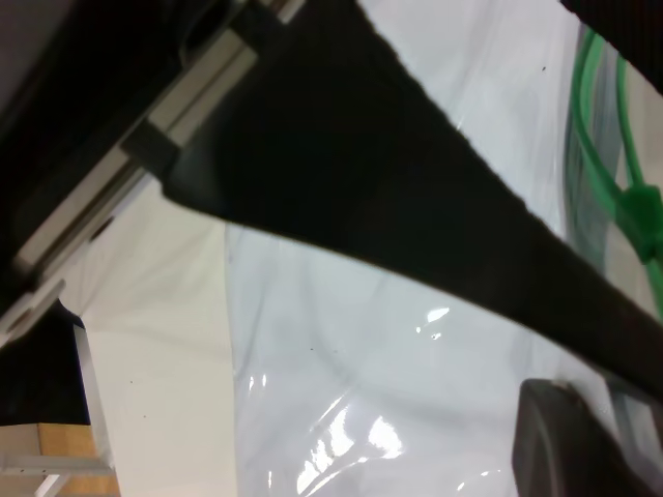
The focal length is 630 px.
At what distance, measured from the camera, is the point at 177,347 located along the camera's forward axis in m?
0.33

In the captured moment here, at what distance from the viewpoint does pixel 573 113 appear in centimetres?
20.5

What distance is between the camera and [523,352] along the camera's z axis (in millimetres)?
198

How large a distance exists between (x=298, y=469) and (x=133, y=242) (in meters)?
0.20

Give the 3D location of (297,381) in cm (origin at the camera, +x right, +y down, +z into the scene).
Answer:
(-1.2, 5.4, 26.4)

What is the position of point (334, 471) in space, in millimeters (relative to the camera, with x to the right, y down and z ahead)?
(3, 83, 240)

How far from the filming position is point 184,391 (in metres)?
0.32

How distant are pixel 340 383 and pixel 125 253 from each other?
8.21 inches

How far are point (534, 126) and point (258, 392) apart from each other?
6.24 inches

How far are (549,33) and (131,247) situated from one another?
0.905 feet

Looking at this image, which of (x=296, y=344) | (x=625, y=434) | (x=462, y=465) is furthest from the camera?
(x=296, y=344)

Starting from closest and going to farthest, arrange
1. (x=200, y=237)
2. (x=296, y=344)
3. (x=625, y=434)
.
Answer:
1. (x=625, y=434)
2. (x=296, y=344)
3. (x=200, y=237)

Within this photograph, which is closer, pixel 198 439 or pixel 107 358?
pixel 198 439

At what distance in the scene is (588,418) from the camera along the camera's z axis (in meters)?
0.11

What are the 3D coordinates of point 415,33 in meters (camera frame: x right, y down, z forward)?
(0.037, -0.091, 0.262)

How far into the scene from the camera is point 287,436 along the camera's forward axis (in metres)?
0.26

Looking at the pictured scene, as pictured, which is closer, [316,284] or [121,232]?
[316,284]

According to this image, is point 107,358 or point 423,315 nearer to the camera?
point 423,315

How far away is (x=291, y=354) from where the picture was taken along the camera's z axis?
270 millimetres

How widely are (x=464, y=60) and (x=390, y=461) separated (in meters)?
0.15

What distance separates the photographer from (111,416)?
0.36 m

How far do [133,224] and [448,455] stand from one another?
0.27m

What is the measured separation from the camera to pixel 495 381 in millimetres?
202
